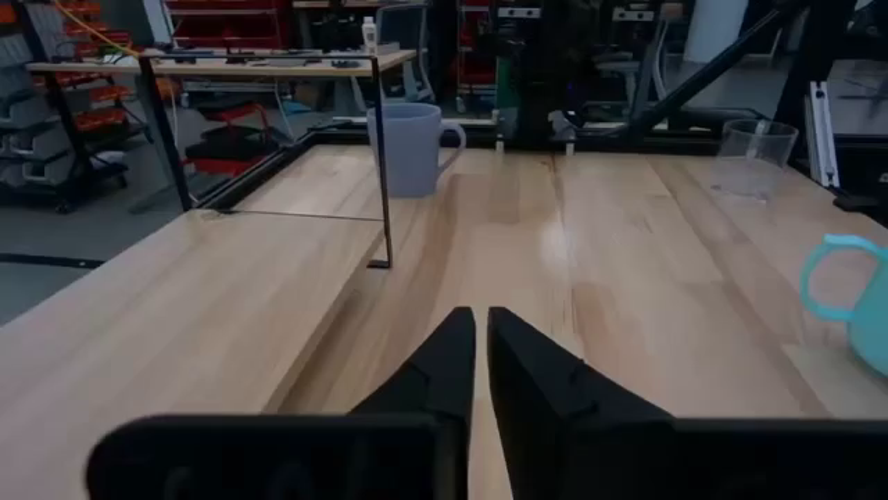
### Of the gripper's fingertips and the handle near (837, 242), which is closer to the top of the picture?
The handle near (837, 242) is closer to the top edge than the gripper's fingertips.

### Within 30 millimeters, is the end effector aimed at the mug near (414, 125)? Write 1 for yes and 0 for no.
0

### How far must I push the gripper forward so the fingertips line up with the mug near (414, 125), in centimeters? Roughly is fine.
That'd be 42 centimeters.

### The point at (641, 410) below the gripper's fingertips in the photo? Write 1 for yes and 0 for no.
1.

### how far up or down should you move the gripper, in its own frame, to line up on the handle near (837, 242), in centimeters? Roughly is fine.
Shift 4 centimeters down.

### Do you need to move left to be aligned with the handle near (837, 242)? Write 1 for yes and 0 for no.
0

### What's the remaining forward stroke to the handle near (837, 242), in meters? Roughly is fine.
The handle near (837, 242): 0.18 meters.

